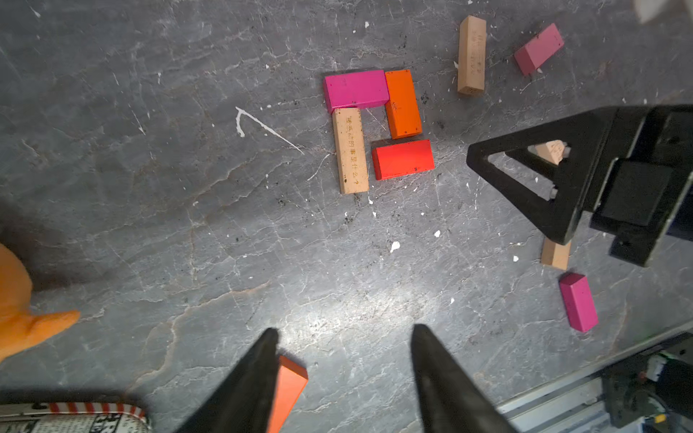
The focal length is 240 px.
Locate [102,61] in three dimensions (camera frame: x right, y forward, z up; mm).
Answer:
(-194, 192, 109)

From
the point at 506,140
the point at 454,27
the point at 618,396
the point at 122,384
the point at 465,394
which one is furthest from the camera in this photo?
the point at 618,396

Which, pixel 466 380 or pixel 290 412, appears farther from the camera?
pixel 290 412

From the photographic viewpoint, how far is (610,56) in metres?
0.345

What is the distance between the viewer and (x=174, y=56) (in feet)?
0.673

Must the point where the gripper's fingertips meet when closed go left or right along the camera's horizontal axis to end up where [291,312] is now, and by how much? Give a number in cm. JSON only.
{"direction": "left", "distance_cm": 5.0}

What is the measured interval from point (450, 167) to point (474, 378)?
225 millimetres

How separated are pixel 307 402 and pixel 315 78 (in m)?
0.288

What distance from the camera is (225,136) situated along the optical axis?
214mm

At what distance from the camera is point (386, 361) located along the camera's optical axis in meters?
0.247

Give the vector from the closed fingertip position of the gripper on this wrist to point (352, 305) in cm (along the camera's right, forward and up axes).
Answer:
(0.7, 14.4, -4.0)

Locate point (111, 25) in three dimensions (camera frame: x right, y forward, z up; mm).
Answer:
(-189, 194, 137)

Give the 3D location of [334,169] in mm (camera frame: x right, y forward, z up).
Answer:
(-11, 238, 34)

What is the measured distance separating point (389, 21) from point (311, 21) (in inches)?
3.29

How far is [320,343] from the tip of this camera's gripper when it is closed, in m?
0.155

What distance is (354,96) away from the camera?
0.751ft

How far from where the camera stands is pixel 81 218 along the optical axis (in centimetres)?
18.7

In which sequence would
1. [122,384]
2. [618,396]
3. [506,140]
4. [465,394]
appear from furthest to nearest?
[618,396] > [122,384] > [506,140] > [465,394]

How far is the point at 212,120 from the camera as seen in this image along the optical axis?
21.1 centimetres

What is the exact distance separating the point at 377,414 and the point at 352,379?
4.4 cm

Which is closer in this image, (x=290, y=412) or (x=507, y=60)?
(x=290, y=412)

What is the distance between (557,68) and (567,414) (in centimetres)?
41.8

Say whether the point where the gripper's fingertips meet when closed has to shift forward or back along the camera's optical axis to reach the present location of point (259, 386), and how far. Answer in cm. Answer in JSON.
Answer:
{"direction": "back", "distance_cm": 1.9}

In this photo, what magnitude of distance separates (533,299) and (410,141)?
9.41 inches

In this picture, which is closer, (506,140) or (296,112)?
(506,140)

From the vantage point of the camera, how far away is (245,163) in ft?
0.713

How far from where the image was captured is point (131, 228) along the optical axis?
0.639 feet
